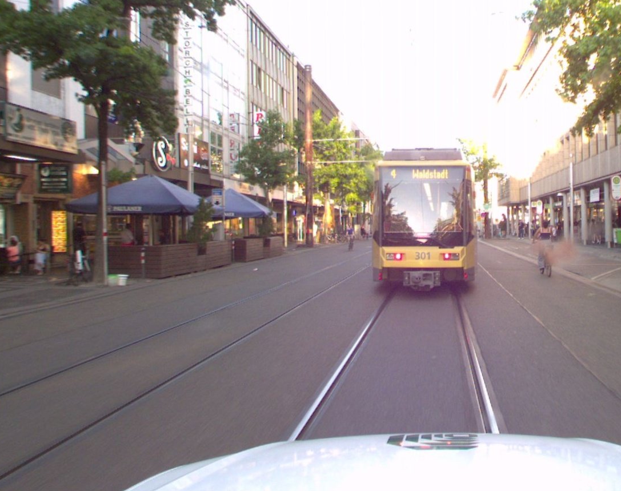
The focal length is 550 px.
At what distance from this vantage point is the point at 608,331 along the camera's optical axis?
734cm

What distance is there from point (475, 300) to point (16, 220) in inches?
637

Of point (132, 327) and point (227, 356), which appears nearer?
point (227, 356)

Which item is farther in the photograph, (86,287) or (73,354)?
(86,287)

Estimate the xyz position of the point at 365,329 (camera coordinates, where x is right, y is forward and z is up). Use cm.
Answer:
(91, 833, -123)

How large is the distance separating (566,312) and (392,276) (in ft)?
14.2

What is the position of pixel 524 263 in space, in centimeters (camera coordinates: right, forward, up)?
(876, 2127, -72)

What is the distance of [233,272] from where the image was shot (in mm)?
19717

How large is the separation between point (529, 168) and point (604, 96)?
41984 millimetres

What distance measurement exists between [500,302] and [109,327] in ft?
22.3

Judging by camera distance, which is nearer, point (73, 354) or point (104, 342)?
point (73, 354)

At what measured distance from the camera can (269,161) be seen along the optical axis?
31435 millimetres

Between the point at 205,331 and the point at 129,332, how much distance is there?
3.70ft

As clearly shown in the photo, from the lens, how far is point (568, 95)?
1265 cm

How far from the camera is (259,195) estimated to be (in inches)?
1396

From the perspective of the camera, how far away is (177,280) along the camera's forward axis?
17.7 meters

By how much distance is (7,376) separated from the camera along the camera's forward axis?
682 cm

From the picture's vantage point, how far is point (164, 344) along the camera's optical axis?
8.10 meters

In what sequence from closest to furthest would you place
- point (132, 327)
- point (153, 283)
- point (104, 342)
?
point (104, 342), point (132, 327), point (153, 283)

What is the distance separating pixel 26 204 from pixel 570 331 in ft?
60.4

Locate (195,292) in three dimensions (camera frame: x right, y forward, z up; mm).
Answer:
(-2538, 14214, -1090)

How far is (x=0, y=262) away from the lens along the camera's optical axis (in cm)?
1827

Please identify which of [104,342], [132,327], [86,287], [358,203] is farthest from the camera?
[358,203]
